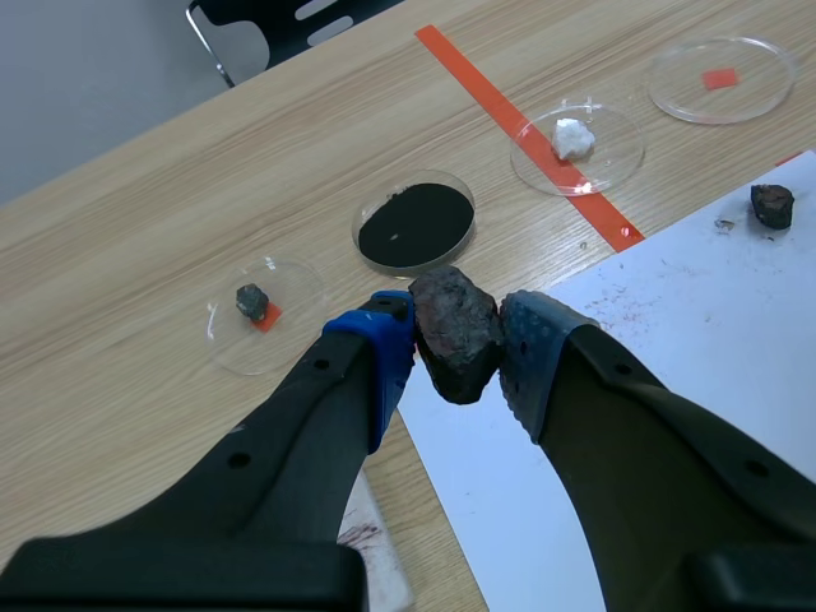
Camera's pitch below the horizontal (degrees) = 55
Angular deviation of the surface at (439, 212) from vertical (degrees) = 87
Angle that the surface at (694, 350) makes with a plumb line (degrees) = 89
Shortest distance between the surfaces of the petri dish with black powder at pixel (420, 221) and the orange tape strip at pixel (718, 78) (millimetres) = 190
